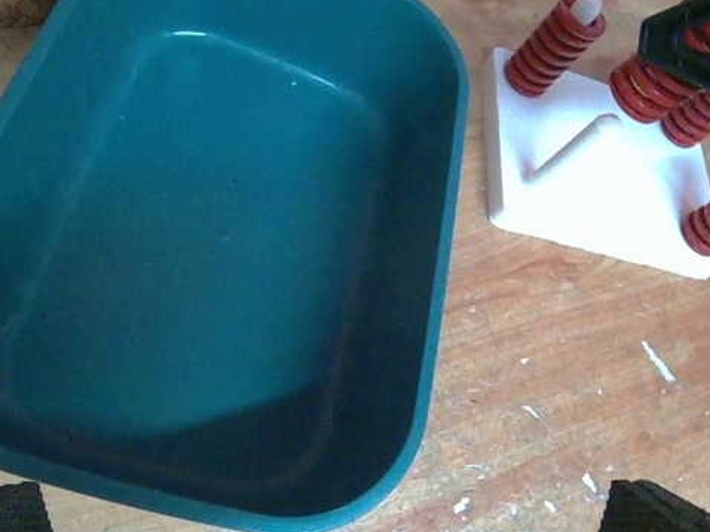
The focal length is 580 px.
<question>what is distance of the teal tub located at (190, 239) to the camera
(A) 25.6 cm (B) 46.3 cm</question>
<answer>A</answer>
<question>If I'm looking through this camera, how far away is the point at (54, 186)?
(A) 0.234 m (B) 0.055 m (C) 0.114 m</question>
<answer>A</answer>
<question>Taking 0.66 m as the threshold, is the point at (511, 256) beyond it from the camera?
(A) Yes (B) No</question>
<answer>B</answer>
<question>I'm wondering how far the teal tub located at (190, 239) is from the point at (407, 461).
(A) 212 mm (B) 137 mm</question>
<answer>B</answer>
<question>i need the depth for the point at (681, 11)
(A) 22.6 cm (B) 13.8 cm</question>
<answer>A</answer>
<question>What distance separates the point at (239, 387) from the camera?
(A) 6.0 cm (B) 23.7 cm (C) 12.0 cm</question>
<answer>B</answer>
